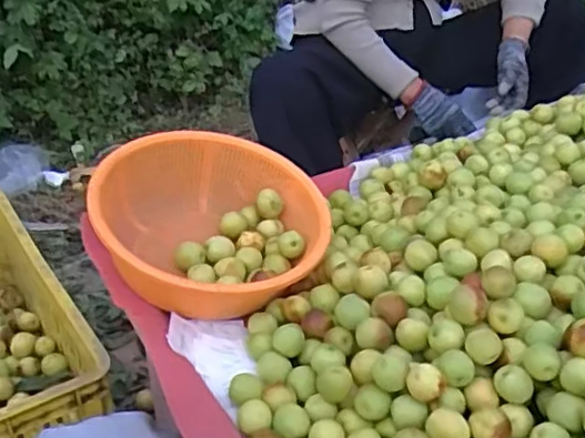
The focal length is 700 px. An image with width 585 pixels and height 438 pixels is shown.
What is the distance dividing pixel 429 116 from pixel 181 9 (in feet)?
3.380

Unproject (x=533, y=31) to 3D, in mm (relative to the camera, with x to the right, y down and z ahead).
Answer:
(523, -407, 1499)

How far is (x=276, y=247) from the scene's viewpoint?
0.829 metres

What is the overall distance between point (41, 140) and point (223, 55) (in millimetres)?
600

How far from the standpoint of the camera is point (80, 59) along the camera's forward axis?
198.9 centimetres

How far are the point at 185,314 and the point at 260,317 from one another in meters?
0.079

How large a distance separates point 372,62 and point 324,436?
885mm

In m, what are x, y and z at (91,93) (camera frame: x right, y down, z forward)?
(-0.585, -0.366, 2.031)

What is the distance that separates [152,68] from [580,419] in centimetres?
176.1

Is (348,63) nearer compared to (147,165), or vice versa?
(147,165)

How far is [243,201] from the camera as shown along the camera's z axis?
90.2 centimetres

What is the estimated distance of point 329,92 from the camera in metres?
1.193

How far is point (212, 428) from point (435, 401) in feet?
0.645

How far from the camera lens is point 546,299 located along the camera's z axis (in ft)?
2.223

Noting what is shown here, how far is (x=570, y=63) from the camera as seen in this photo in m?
1.569

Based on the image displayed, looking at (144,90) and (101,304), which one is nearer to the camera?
(101,304)

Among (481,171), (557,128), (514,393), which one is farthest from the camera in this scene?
(557,128)

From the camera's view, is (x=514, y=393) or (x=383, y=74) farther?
(x=383, y=74)

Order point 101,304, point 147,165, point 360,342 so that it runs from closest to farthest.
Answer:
point 360,342 < point 147,165 < point 101,304

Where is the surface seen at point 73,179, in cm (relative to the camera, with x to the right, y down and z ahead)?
(-56.2, -10.3, 179.7)

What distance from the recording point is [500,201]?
836 millimetres

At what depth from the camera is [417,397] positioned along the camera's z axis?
60.3cm

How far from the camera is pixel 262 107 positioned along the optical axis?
1226mm
